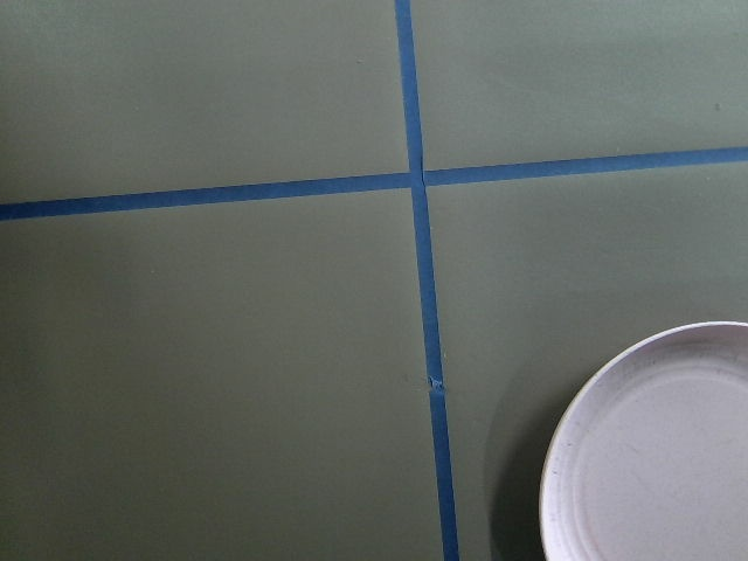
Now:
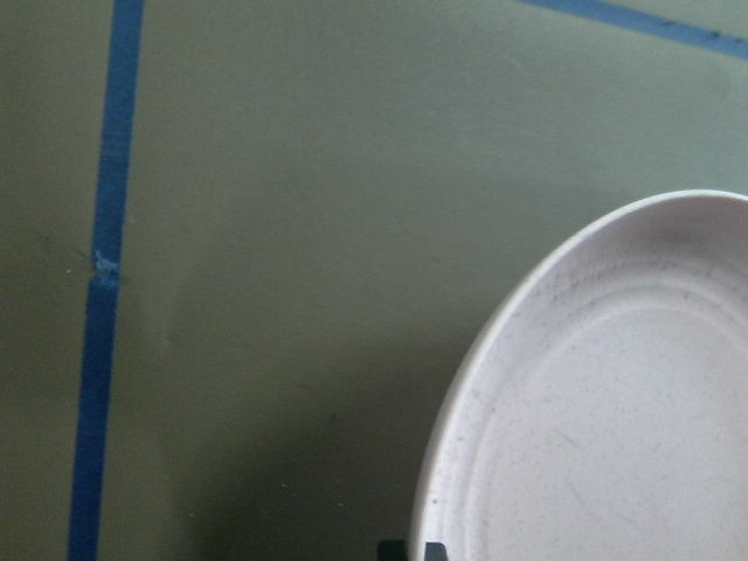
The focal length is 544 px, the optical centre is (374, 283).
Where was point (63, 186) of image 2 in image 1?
[408, 345]
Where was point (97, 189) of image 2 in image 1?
[425, 343]
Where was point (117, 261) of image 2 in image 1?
[441, 379]
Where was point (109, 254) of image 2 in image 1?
[437, 376]
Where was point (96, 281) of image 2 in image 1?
[433, 393]
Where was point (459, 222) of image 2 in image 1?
[635, 317]
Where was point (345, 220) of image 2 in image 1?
[562, 331]
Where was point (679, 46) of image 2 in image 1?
out of view
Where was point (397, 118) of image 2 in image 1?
[584, 261]
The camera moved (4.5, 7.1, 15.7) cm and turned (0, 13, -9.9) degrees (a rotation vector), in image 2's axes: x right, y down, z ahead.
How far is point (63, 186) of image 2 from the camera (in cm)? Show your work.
Same point in image 1: (408, 345)
Lens distortion: small
Corrected for the turn = (408, 345) rotated by (0, -13, 9.9) degrees = (273, 340)
Shift in x = 273 - 63 = 210 px
Pixels from centre = 273 - 374 = -101 px
Depth = (focal length * move right - pixels from centre * move ahead) / shift = (544 * 4.5 - (-101) * 15.7) / 210 = (2448 - (-1585.7)) / 210 = 4033.7 / 210 = 19.2 cm
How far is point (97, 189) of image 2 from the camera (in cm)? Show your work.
Same point in image 1: (425, 343)
Lens distortion: small
Corrected for the turn = (425, 343) rotated by (0, -13, 9.9) degrees = (290, 341)
Shift in x = 290 - 97 = 193 px
Pixels from centre = 290 - 374 = -84 px
Depth = (focal length * move right - pixels from centre * move ahead) / shift = (544 * 4.5 - (-84) * 15.7) / 193 = (2448 - (-1318.8)) / 193 = 3766.8 / 193 = 19.5 cm
